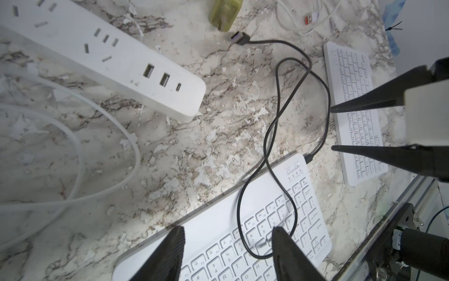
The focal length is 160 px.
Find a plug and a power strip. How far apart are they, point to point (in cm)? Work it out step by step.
Plug: at (308, 158), depth ≈ 24.2 cm
Power strip: at (109, 60), depth ≈ 12.9 cm
Gap in the image plane ≈ 23.8 cm
Depth gap = 24.2 - 12.9 = 11.3 cm
Total distance = √(gap in the image plane² + depth gap²) = √(23.8² + 11.3²) = 26.3 cm
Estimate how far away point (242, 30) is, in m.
0.220
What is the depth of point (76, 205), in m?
0.130
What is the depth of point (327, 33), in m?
0.303
